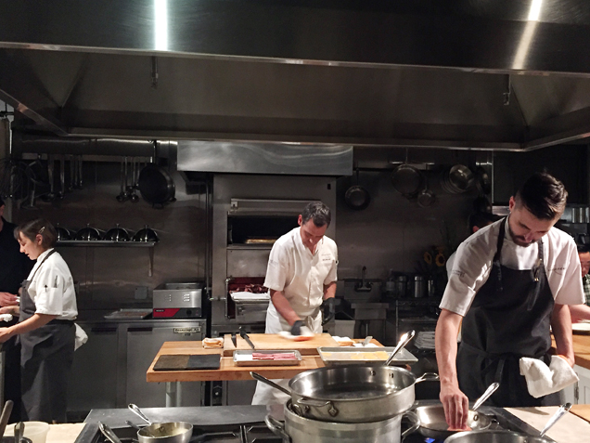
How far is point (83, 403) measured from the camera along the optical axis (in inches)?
204

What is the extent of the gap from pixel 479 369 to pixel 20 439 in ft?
5.94

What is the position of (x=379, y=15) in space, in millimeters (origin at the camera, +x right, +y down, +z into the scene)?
(186, -451, 1170)

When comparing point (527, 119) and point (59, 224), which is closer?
point (527, 119)

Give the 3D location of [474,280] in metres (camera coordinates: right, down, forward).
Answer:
(0.73, 0.24, 2.17)

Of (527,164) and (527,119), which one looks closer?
(527,119)

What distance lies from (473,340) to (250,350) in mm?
1344

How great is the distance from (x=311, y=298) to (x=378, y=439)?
303 centimetres

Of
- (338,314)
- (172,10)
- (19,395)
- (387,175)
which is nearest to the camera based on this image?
(172,10)

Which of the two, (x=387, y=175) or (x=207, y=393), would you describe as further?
(x=387, y=175)

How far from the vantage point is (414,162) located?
5.99m

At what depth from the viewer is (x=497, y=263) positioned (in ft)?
7.40

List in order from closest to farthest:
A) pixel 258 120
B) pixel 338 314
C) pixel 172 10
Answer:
pixel 172 10 < pixel 258 120 < pixel 338 314

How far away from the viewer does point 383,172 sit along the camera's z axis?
253 inches

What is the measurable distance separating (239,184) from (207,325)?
144 cm

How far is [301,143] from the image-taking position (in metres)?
1.98

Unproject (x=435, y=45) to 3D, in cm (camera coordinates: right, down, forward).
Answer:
(32, -40, 120)

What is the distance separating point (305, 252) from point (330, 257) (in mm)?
270

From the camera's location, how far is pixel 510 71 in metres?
1.24

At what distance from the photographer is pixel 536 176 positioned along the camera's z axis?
2039mm

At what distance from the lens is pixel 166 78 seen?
6.11 feet

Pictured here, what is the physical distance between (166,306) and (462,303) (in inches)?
143

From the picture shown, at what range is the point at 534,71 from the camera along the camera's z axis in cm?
125
